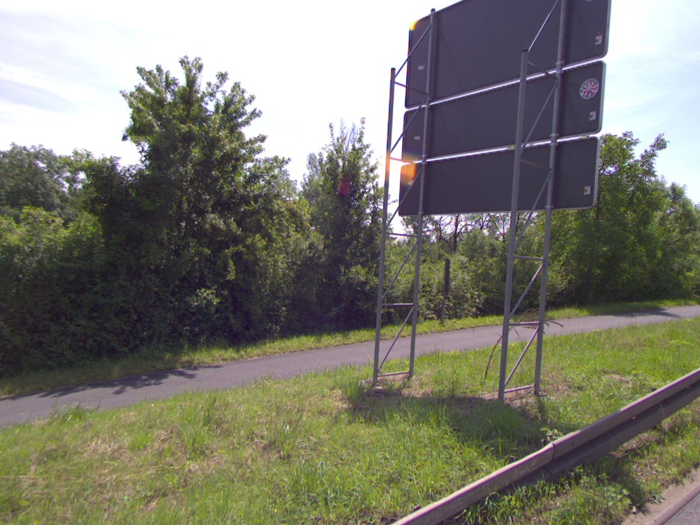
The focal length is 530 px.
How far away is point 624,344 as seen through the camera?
1042 cm

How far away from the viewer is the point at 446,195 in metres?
7.49

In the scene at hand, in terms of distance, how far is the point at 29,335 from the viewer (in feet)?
31.5

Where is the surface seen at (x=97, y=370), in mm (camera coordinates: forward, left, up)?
(9523, 4717, -1941)

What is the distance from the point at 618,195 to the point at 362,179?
11.5 meters

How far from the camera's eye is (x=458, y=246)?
2106cm

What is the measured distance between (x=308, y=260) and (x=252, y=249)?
218cm

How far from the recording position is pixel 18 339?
9.25 m

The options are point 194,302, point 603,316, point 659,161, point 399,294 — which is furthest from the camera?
point 659,161

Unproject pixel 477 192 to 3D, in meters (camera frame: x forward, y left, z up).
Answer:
(7.09, -1.68, 0.89)

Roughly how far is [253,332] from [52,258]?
190 inches

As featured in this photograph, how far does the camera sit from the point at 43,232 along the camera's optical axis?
412 inches

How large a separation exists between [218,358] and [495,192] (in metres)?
6.51

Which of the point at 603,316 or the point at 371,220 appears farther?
the point at 603,316

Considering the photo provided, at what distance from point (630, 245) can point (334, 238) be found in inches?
516

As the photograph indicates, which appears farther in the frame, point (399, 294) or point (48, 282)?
point (399, 294)

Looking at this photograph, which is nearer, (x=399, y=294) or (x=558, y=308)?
(x=399, y=294)

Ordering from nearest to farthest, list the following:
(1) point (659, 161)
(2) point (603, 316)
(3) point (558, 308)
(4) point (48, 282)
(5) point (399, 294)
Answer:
(4) point (48, 282) → (5) point (399, 294) → (2) point (603, 316) → (3) point (558, 308) → (1) point (659, 161)

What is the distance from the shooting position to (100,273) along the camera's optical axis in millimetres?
10560

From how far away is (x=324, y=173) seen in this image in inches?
640

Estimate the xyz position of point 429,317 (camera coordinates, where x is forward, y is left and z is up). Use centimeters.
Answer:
(1696, -253, -169)

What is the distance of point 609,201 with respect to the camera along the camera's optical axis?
22.2 meters

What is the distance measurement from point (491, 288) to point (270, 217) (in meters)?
8.94
